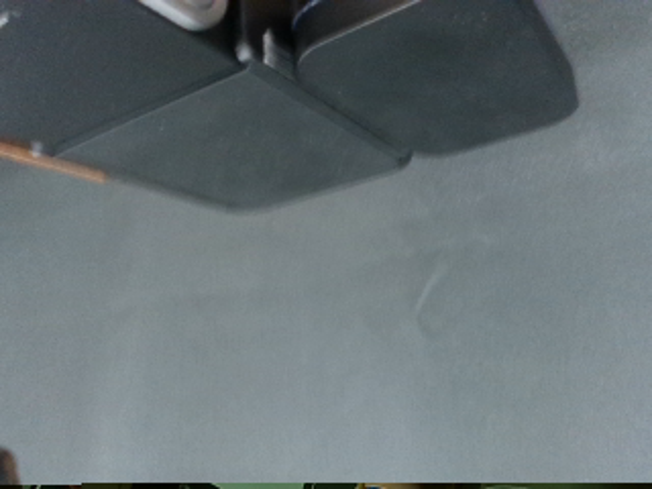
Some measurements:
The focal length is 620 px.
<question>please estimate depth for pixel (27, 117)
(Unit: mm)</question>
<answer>around 232 millimetres</answer>
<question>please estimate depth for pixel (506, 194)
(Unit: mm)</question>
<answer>around 381 millimetres</answer>
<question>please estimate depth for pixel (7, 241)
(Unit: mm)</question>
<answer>around 700 millimetres</answer>
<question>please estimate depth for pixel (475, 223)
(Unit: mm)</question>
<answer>around 386 millimetres</answer>
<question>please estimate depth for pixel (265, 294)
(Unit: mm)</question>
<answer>around 476 millimetres</answer>
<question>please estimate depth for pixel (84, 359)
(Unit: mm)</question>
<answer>around 574 millimetres</answer>
